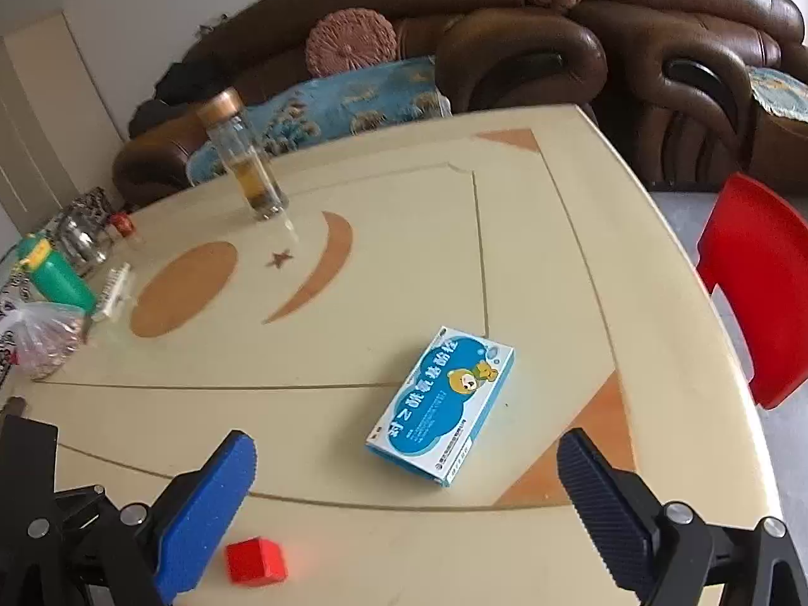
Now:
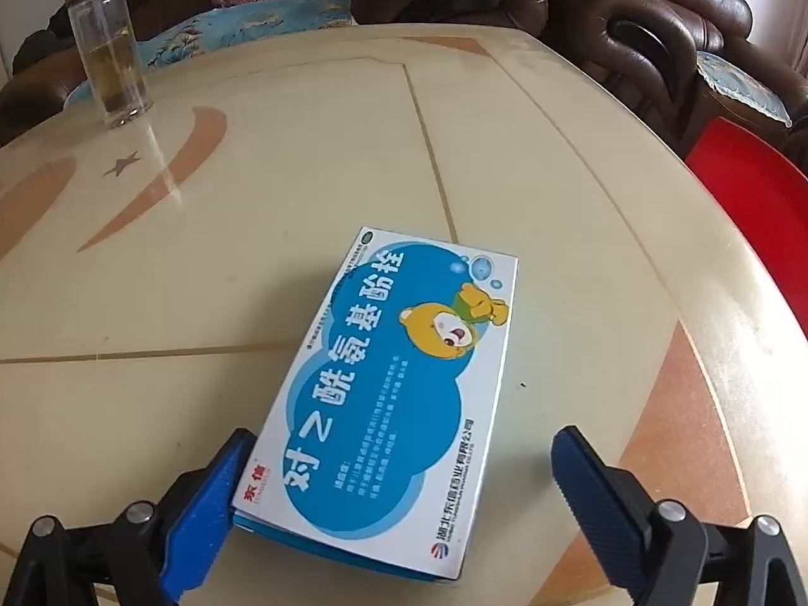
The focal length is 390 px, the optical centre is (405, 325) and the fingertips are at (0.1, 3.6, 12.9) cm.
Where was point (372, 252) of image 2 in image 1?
[443, 340]
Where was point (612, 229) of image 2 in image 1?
[586, 315]
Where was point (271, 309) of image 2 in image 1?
[393, 366]
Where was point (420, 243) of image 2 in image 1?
[467, 337]
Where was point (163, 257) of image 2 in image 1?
[327, 333]
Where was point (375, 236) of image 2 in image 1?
[446, 331]
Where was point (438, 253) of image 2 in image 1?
[474, 343]
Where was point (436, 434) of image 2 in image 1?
[449, 423]
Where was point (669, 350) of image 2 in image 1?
[600, 388]
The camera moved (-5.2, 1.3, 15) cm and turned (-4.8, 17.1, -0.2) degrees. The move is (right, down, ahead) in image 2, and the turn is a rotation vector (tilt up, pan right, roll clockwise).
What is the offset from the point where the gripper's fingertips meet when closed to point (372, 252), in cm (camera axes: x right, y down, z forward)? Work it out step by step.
In image 1: (443, 340)
Lens distortion: small
Without the rotation = (443, 340) rotated by (4.8, -17.1, 0.2) degrees = (325, 307)
Shift in y = 307 - 252 = 55 px
Pixels from centre = 307 - 325 = -18 px
Depth = (focal length · move down - pixels from centre · move ahead) / shift = (390 · 1.3 - (-18) · 15) / 55 = (507 - (-270)) / 55 = 777 / 55 = 14.1 cm
Right of the camera = (x - centre x) · depth / focal length = (372 - 405) · 14.1 / 390 = -1.2 cm
Down from the camera = (y - centre y) · depth / focal length = (252 - 325) · 14.1 / 390 = -2.6 cm
From the fingertips = (right, down, depth) - fingertips = (-1.2, -2.6, 14.1) - (0.1, 3.6, 12.9) = (-1.3, -6.2, 1.2) cm
Is that point where the fingertips would close? no
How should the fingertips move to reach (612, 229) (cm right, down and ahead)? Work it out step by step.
In image 1: (586, 315)
Lens distortion: large, but it mostly cancels out here
Without the rotation = (586, 315) rotated by (4.8, -17.1, 0.2) degrees = (459, 285)
Shift in x = 459 - 612 = -153 px
Pixels from centre = 459 - 405 = 54 px
Depth = (focal length · move right - pixels from centre · move ahead) / shift = (390 · (-5.2) - 54 · 15) / (-153) = (-2028 - 810) / (-153) = -2838 / (-153) = 18.5 cm
Right of the camera ≈ 11.1 cm
Down from the camera ≈ -5.2 cm
From the fingertips = (right, down, depth) - fingertips = (11.1, -5.2, 18.5) - (0.1, 3.6, 12.9) = (11.0, -8.8, 5.6) cm
Is that point where the fingertips would close? no
